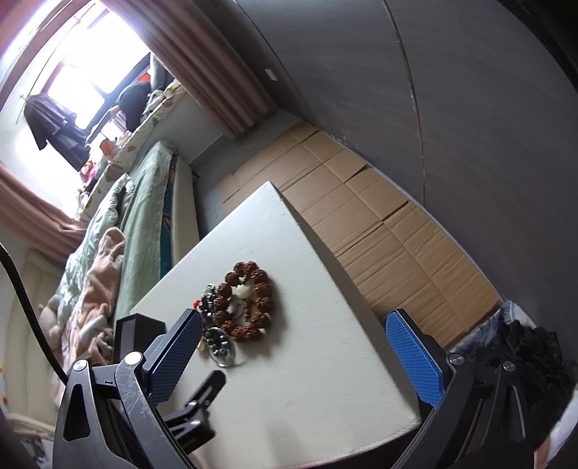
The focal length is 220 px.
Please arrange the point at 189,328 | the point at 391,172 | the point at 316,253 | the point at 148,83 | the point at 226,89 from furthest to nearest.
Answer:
the point at 148,83 > the point at 226,89 > the point at 391,172 > the point at 316,253 > the point at 189,328

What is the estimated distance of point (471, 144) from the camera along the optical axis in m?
0.28

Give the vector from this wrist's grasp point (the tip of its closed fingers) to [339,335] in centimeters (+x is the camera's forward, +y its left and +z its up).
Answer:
(5.7, -4.1, -4.2)

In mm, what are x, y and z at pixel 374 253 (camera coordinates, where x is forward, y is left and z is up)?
(666, -257, -17)

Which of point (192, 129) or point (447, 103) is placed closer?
point (447, 103)

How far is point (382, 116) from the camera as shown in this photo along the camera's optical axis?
1.644 ft

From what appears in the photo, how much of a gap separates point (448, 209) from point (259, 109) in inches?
57.26

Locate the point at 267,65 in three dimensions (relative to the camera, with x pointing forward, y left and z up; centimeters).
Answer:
(89.9, 13.7, 99.3)

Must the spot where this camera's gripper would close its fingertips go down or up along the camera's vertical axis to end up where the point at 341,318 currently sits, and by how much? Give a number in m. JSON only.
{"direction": "down", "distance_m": 0.027}

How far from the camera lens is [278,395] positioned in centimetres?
18.7

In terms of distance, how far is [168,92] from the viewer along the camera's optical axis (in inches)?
44.80

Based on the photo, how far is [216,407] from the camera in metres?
0.21

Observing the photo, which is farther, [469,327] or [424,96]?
[469,327]

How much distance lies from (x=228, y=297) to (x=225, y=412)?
14.9 centimetres

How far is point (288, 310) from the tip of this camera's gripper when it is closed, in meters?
0.10

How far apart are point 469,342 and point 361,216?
1.782 feet

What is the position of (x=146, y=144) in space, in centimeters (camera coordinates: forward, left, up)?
(129.3, 111.6, 79.7)

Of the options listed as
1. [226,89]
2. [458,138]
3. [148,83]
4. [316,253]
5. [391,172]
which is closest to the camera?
[316,253]

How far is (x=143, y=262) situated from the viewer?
1.842ft

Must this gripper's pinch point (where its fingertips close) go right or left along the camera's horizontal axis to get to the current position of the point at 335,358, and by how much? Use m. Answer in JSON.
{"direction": "right", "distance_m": 0.037}

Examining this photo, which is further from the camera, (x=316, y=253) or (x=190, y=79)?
(x=190, y=79)

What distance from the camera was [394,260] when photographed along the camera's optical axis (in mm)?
623

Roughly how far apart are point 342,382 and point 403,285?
49.6 cm

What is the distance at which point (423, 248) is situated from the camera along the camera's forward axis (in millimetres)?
588

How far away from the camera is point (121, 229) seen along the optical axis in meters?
0.72

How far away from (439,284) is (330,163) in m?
0.68

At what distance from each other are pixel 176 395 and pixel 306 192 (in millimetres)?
860
